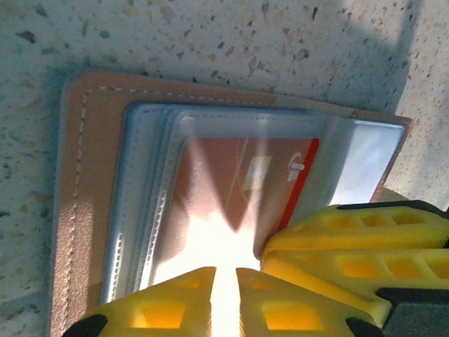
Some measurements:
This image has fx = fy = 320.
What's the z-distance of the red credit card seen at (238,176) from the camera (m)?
0.09

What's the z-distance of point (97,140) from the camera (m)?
0.07

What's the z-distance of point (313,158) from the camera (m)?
0.11

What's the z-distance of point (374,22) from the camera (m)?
0.11

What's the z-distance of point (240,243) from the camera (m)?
0.11

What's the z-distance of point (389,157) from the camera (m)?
0.15

